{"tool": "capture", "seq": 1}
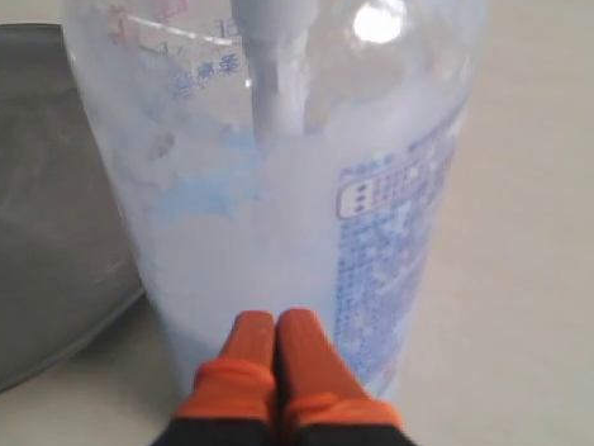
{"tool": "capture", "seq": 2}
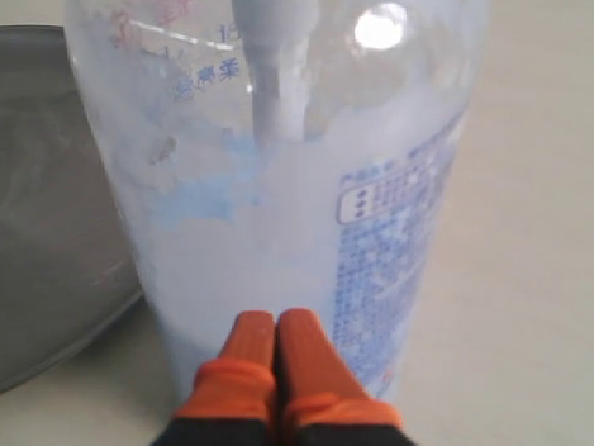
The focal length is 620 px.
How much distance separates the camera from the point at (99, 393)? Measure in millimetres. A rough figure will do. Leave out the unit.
248
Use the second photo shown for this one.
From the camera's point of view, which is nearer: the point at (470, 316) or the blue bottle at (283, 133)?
blue bottle at (283, 133)
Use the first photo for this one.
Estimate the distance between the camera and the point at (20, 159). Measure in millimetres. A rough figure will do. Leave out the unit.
330
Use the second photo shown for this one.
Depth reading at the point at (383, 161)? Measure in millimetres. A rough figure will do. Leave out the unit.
120
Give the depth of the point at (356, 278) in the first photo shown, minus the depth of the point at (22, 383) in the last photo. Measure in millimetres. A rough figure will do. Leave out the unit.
-92
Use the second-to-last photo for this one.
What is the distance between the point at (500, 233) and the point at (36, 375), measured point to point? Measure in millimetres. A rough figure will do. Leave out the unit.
206
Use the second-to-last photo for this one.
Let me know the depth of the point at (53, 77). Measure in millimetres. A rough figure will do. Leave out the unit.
372
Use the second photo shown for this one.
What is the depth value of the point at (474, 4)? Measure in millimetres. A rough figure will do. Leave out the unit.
419
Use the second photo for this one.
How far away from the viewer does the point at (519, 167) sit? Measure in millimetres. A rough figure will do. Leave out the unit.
323
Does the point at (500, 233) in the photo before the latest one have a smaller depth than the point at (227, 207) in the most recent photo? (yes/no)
No.
